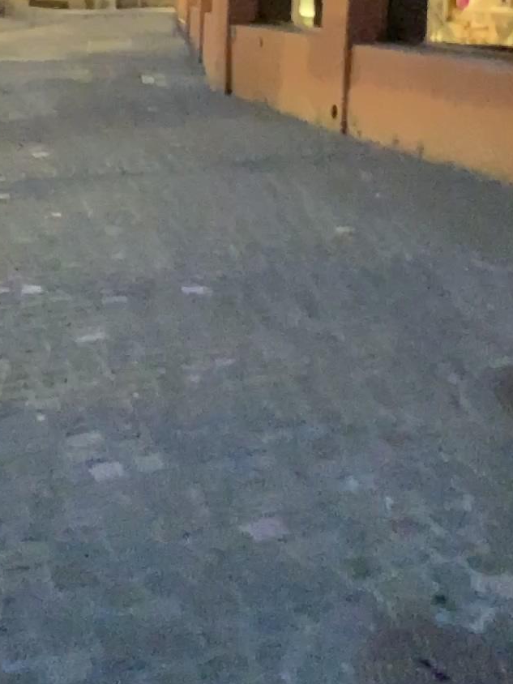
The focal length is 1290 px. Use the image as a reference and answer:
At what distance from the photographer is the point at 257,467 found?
3.09 metres

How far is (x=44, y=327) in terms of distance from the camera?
4181 mm

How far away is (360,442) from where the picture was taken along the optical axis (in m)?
3.23

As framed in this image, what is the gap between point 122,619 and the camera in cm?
245

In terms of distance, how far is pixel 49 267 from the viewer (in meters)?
4.91

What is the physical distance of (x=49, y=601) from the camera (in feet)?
8.23

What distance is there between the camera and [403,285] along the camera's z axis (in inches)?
182

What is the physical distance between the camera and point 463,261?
196 inches

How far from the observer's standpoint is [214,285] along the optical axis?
464 centimetres
